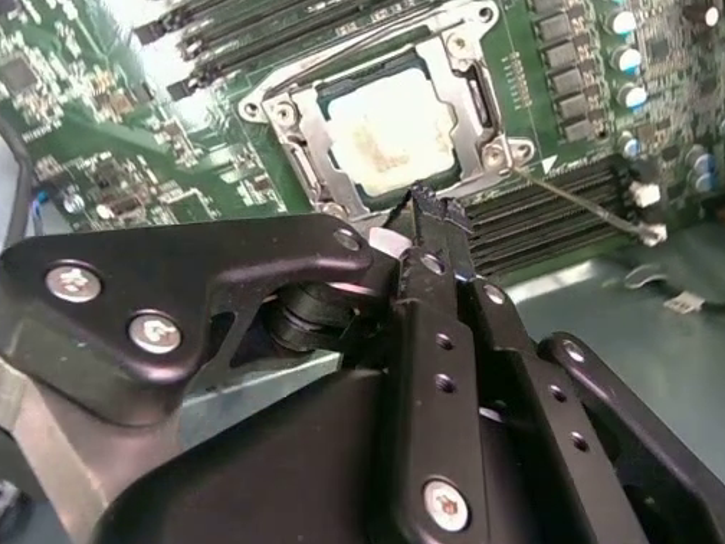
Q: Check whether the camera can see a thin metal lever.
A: yes
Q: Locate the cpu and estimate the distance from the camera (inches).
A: column 387, row 133, 9 inches
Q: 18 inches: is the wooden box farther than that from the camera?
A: I'd need a view that shows the wooden box, and this one doesn't.
